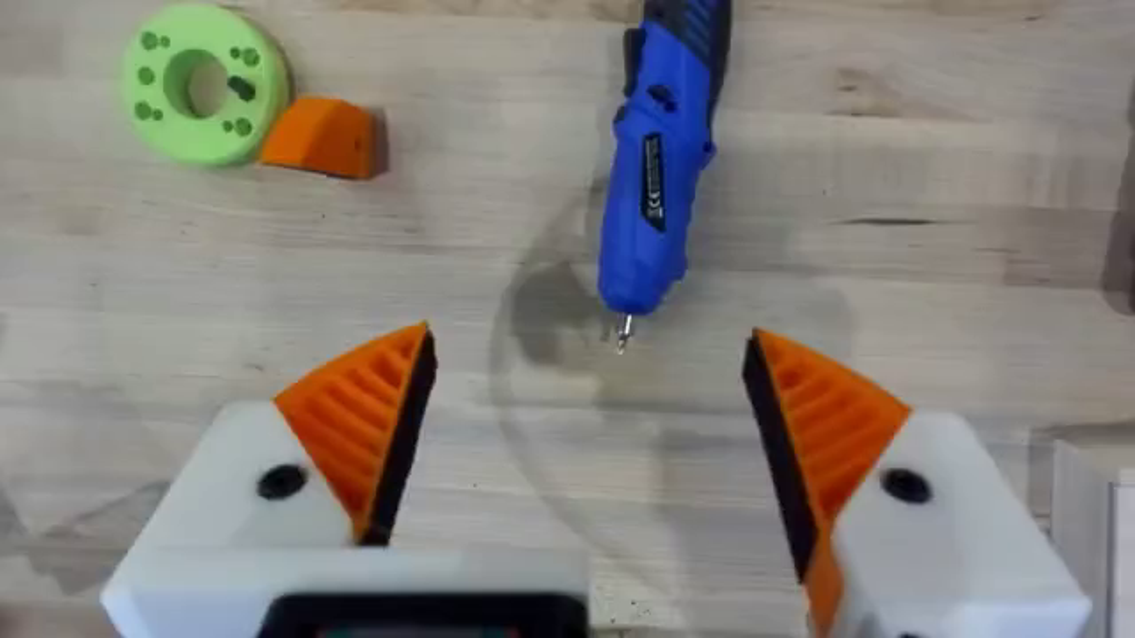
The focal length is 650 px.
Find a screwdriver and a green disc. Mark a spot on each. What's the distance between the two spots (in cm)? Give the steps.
Screwdriver: pixel (676, 46), depth ≈ 33.1 cm
Green disc: pixel (195, 34), depth ≈ 35.7 cm
Offset across the image ≈ 26.1 cm
Depth offset = 35.7 − 33.1 = 2.6 cm
Total distance = √(offset across the image² + depth offset²) = √(26.1² + 2.6²) = 26.2 cm
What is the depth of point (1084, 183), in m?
0.367
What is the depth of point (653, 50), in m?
0.335
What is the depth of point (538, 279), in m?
0.386
